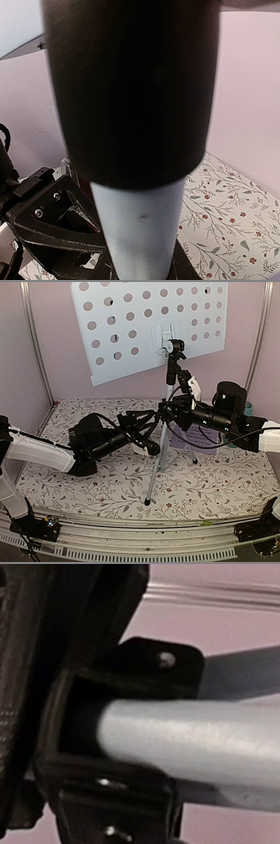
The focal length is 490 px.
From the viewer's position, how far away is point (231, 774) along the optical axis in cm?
7.1

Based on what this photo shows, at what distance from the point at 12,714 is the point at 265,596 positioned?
76.3cm

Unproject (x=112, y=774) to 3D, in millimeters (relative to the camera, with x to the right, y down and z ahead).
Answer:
(-5, 12, 80)

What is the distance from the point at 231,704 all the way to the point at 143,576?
0.069m

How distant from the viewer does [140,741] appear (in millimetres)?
77

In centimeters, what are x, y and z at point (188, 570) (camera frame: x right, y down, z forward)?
(8.0, -22.7, 80.5)

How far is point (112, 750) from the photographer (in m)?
0.079

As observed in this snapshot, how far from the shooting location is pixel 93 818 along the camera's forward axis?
0.091m

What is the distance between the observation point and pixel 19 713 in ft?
0.299

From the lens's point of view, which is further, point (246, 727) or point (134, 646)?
point (134, 646)

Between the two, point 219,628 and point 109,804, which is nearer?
point 109,804

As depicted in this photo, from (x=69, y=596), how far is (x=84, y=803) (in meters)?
0.039

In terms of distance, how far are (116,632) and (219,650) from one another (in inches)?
25.91

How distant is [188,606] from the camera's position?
0.826 m

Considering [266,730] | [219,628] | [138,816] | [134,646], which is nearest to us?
[266,730]

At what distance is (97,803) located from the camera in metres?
0.089

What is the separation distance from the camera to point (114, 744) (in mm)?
79

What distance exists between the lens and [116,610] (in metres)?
0.127

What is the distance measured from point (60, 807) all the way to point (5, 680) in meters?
0.027

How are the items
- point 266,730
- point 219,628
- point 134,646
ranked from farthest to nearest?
1. point 219,628
2. point 134,646
3. point 266,730

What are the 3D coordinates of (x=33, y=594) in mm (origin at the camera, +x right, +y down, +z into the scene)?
(-19, -19, 84)

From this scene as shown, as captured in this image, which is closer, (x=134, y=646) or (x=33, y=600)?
(x=33, y=600)
